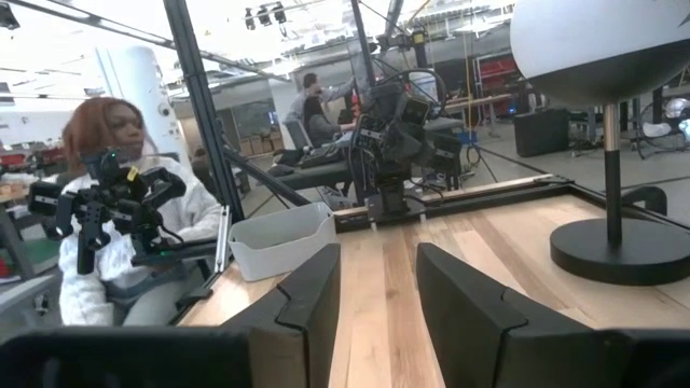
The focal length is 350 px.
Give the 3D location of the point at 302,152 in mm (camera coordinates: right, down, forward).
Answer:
(-196, -193, 1523)

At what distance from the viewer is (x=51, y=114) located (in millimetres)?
3933

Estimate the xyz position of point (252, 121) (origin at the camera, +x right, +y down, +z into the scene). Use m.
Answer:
(-1.291, -1.032, 4.765)

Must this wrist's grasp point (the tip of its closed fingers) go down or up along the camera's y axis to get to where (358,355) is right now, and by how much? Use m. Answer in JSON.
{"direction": "down", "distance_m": 0.156}

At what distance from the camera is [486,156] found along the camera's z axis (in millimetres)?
4475

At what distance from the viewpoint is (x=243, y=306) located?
0.54m

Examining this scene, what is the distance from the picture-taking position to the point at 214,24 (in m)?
4.44

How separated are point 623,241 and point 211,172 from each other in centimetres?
72.8

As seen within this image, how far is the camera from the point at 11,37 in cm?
354.3

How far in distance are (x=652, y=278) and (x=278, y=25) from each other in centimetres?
492.7

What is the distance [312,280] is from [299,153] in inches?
57.56

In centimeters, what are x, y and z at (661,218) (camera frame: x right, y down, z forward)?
(46.9, 3.2, 51.7)

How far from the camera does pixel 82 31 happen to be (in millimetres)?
3656

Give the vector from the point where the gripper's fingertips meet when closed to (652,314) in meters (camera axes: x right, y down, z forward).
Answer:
(0.301, 0.101, 0.244)

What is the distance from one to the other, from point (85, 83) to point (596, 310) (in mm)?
5041

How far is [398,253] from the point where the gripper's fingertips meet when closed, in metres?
0.52

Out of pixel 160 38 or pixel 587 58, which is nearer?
pixel 587 58

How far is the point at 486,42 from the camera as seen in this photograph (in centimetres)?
426.3

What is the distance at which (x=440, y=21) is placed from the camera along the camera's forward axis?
164.21 inches

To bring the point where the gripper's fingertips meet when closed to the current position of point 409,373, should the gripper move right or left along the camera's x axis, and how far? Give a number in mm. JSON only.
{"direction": "right", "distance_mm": 51}

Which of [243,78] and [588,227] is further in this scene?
[243,78]

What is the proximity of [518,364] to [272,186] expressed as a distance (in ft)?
2.55

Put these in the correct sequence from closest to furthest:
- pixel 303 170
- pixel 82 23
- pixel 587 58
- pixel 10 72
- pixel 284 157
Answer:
pixel 587 58
pixel 303 170
pixel 284 157
pixel 82 23
pixel 10 72

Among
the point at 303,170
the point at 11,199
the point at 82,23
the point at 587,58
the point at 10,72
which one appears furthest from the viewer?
the point at 10,72

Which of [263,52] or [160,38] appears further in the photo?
[263,52]

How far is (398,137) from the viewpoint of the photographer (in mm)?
558

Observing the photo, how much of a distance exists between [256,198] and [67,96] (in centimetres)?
325.9
